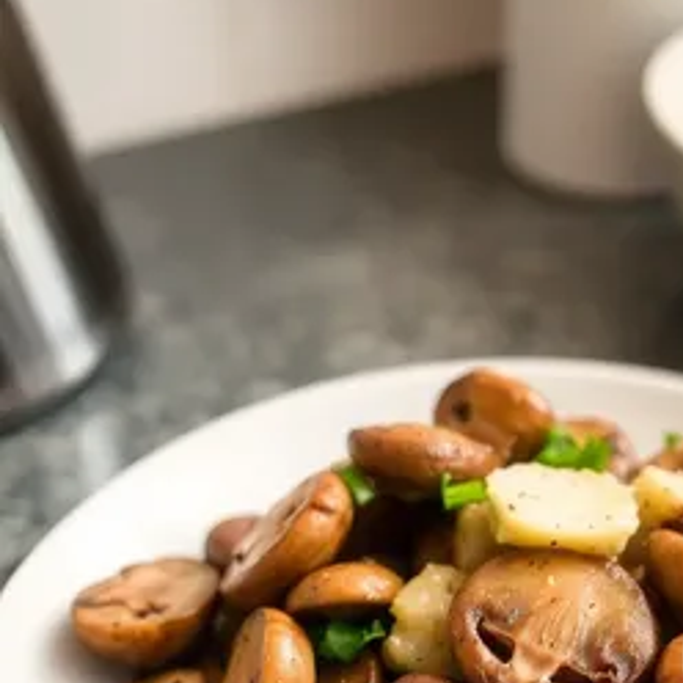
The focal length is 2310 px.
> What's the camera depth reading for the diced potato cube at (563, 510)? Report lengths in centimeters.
approximately 48.6 centimeters
